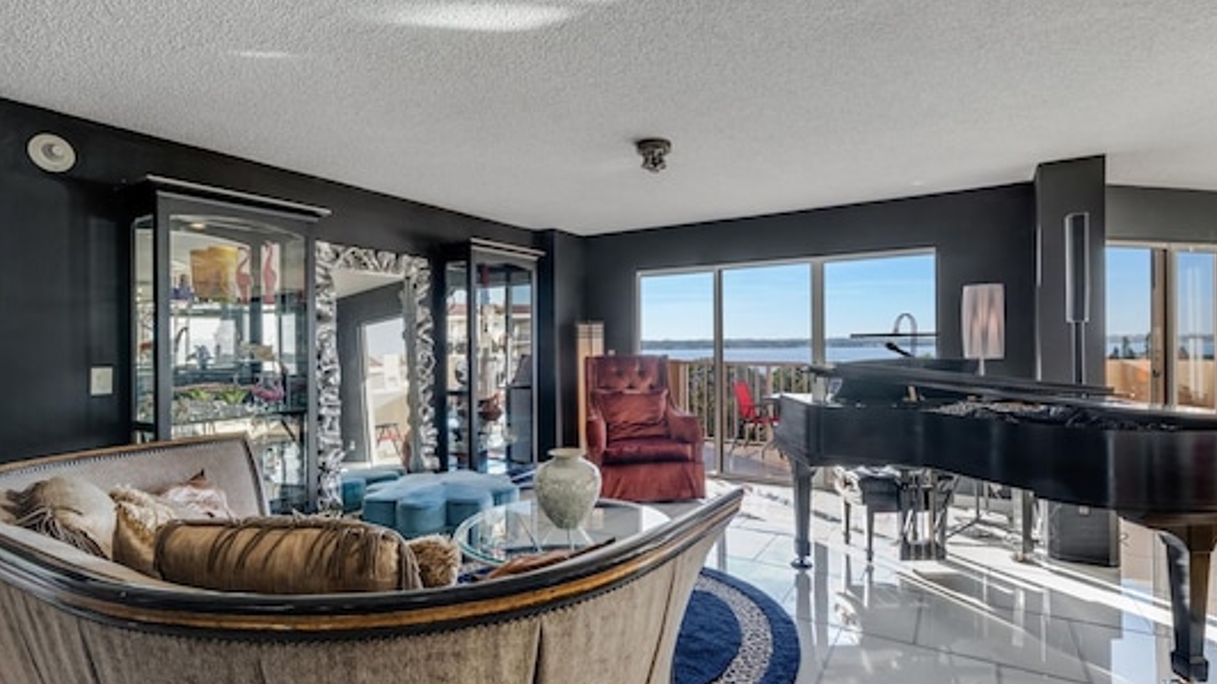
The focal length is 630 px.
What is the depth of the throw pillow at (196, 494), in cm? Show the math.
Edges: (158, 496), (227, 497)
Actual span ~ 25.3 cm
Span in pixels = sqrt((227 - 158)**2 + (497 - 496)**2) = 69 px
Distance = focal length * actual span / span in pixels = 630 * 25.3 / 69 = 231.0 cm
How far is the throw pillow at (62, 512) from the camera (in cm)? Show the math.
Edges: (7, 496), (115, 539)
Actual span ~ 28.5 cm
Span in pixels = sqrt((115 - 7)**2 + (539 - 496)**2) = 116 px
Distance = focal length * actual span / span in pixels = 630 * 28.5 / 116 = 154.8 cm
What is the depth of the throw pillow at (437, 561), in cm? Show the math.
Edges: (411, 555), (462, 555)
Actual span ~ 8.6 cm
Span in pixels = 462 - 411 = 51 px
Distance = focal length * actual span / span in pixels = 630 * 8.6 / 51 = 106.2 cm
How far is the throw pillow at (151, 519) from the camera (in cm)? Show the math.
Edges: (112, 489), (206, 519)
Actual span ~ 20.1 cm
Span in pixels = sqrt((206 - 112)**2 + (519 - 489)**2) = 99 px
Distance = focal length * actual span / span in pixels = 630 * 20.1 / 99 = 127.9 cm
